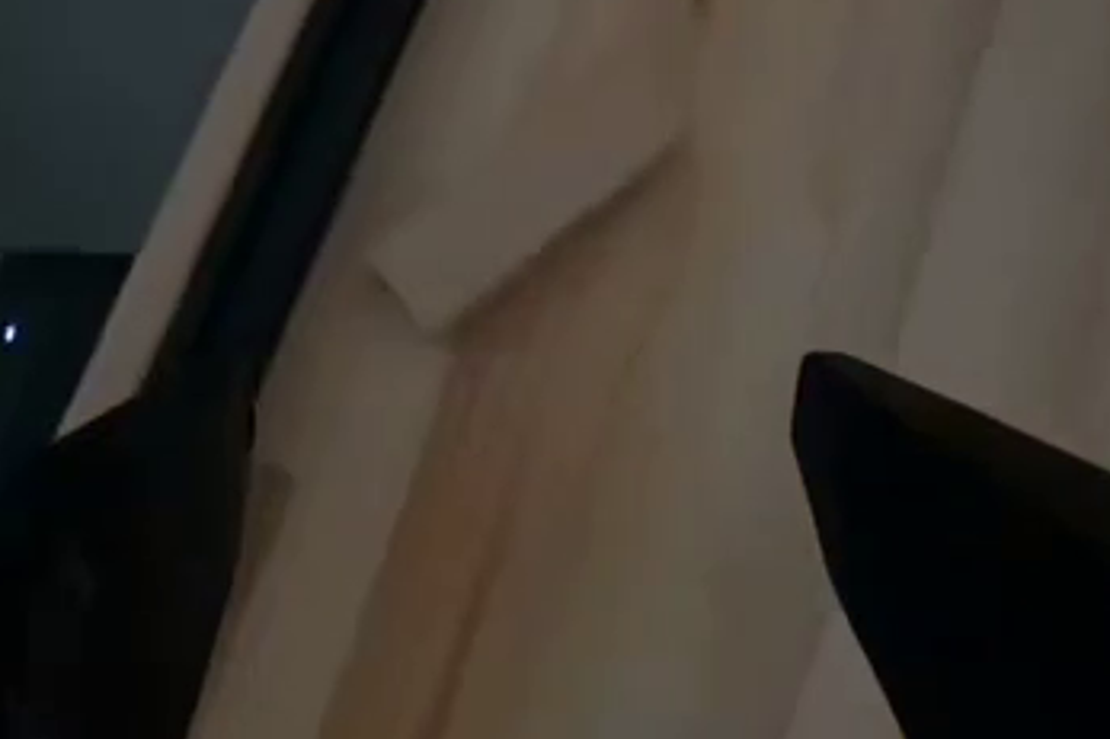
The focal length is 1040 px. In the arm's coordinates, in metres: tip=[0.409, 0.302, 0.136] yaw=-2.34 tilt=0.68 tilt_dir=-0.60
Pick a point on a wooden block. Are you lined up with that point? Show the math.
Wooden block: pixel (590, 145)
Where the gripper would land if it went straight down: (570, 489)
Error right in the image ~ 0.007 m
Error up in the image ~ 0.078 m
Image right, in the arm's axes = (cos(yaw), sin(yaw)) = (cos(-2.34), sin(-2.34)) = (-0.696, -0.718)
Image up, in the arm's axes = (-sin(yaw), cos(yaw)) = (0.718, -0.696)
Move = error right * image right + error up * image up = 0.007 * (-0.696, -0.718) + 0.078 * (0.718, -0.696) = (0.051, -0.059) m
Target = tip + move = (0.409, 0.302) + (0.051, -0.059) = (0.460, 0.243) m
Distance to move = sqrt(0.051**2 + (-0.059)**2) = 0.078 m
Lined up (within 0.02 m)? 0.078 >= 0.02, so no
